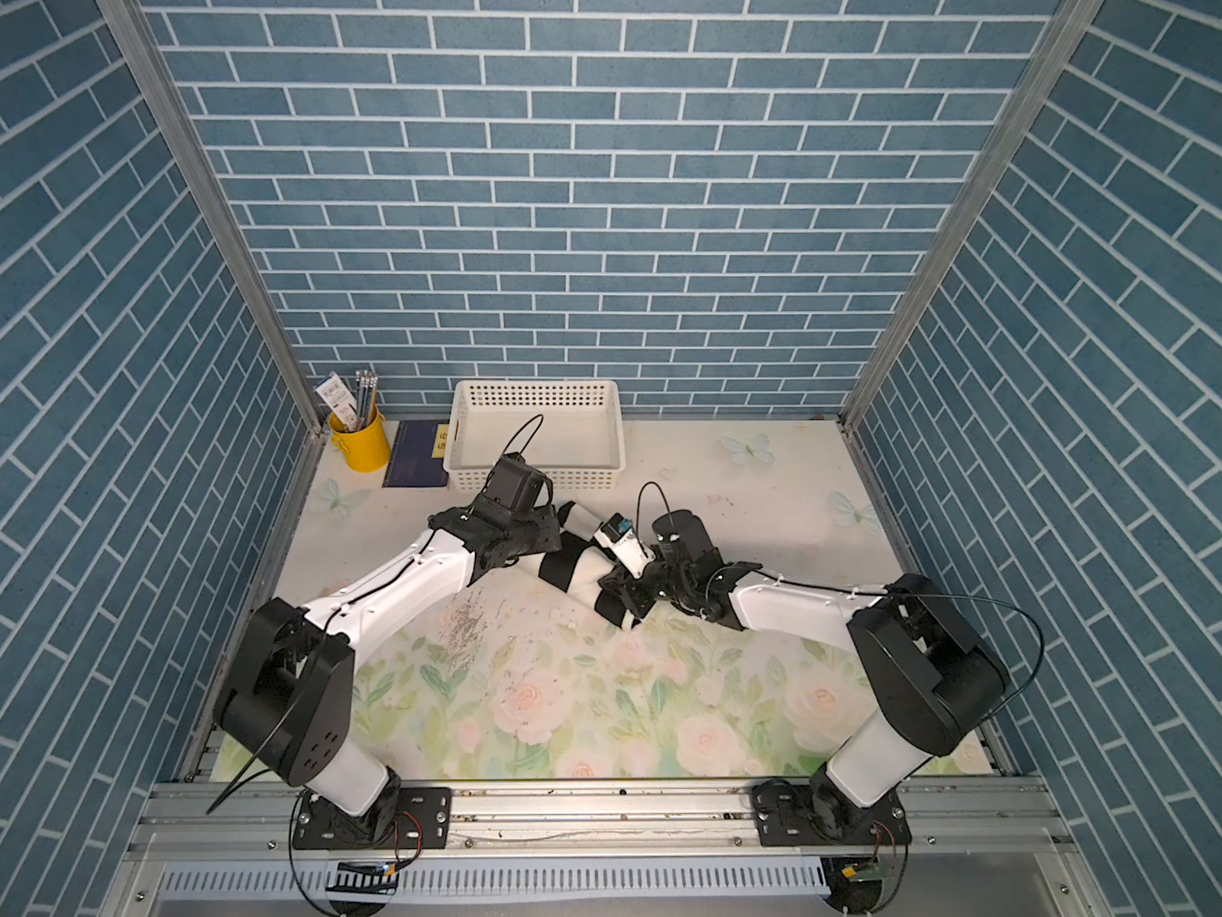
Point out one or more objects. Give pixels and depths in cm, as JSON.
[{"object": "pens in cup", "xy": [367, 381], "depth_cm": 104.7}, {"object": "dark blue notebook", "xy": [411, 462], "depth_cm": 113.8}, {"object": "white paper tag in cup", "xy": [334, 392], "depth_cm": 105.4}, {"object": "yellow pen cup", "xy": [366, 448], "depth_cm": 107.9}, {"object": "aluminium front rail", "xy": [172, 822], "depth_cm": 76.1}]
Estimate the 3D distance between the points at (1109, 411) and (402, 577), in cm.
84.5
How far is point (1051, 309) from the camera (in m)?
0.760
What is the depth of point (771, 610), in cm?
61.6
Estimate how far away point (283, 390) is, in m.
1.156
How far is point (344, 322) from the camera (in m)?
1.076
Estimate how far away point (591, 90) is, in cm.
78.4
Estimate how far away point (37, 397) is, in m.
0.597
